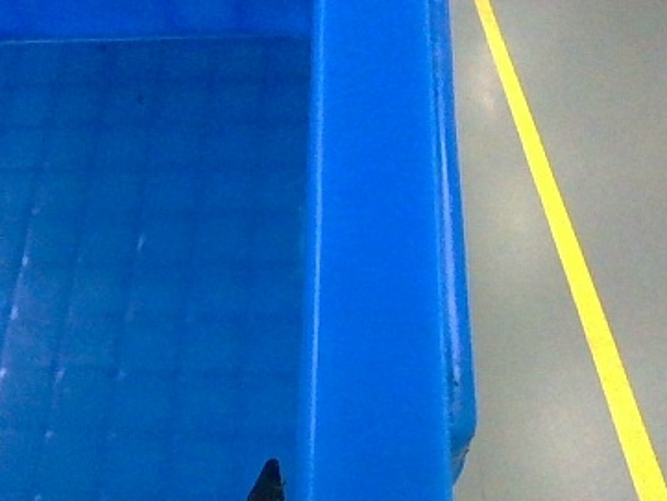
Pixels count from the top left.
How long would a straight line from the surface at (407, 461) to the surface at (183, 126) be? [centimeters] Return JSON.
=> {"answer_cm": 23.4}
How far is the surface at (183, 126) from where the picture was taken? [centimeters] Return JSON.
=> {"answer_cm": 28.7}
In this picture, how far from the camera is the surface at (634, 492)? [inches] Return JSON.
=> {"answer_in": 50.7}
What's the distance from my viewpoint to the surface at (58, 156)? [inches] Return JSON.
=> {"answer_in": 11.2}
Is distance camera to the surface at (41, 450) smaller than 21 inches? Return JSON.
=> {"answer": true}
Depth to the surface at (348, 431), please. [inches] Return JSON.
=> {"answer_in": 2.9}
